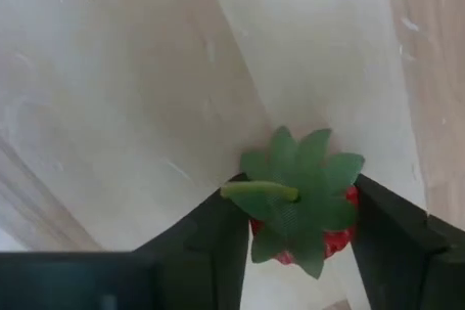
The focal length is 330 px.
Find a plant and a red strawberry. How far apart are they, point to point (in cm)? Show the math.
Plant: at (297, 197), depth ≈ 9.3 cm
Red strawberry: at (336, 238), depth ≈ 9.4 cm
Gap across the image ≈ 1.6 cm
Depth gap = 9.4 - 9.3 = 0.1 cm
Total distance = √(gap across the image² + depth gap²) = √(1.6² + 0.1²) = 1.6 cm
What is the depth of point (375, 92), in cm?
10.5
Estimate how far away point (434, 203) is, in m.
0.132
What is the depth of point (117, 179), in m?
0.100
